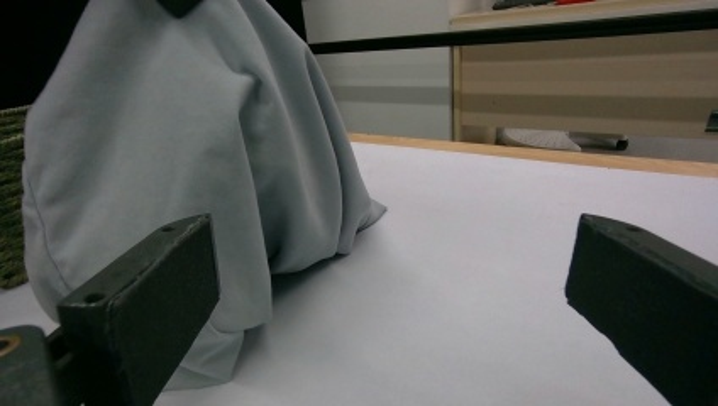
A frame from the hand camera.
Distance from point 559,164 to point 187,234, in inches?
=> 16.8 inches
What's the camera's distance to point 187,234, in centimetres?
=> 8.1 centimetres
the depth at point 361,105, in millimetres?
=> 1759 millimetres
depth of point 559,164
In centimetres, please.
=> 41.2 centimetres
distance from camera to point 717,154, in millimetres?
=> 1379 millimetres
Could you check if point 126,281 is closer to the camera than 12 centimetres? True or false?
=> true
